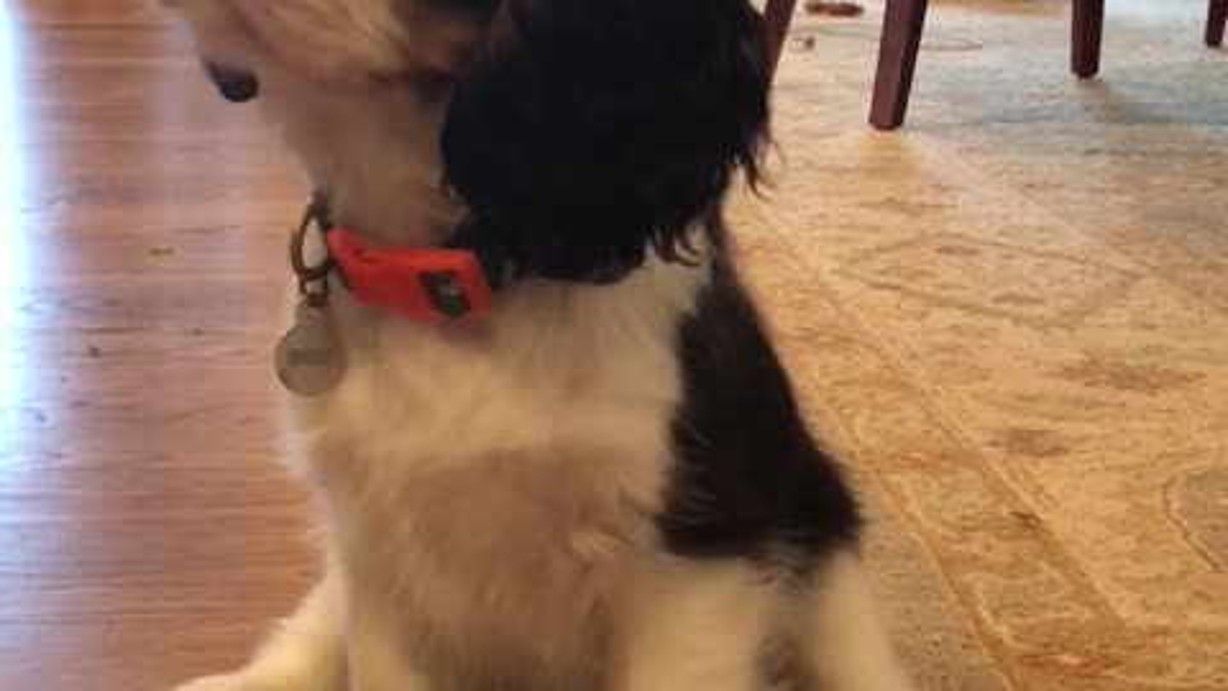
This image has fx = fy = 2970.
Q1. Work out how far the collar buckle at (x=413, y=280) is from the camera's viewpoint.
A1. 90.9 cm

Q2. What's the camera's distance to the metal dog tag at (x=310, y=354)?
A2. 93.7 cm

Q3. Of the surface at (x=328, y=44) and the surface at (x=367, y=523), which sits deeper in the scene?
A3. the surface at (x=367, y=523)

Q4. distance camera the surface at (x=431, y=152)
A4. 90.4 cm

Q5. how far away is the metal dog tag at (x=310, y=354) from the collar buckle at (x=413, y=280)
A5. 5.0 cm

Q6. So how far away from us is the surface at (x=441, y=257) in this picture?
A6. 90.5 cm

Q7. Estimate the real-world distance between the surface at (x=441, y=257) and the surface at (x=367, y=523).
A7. 10.4 cm

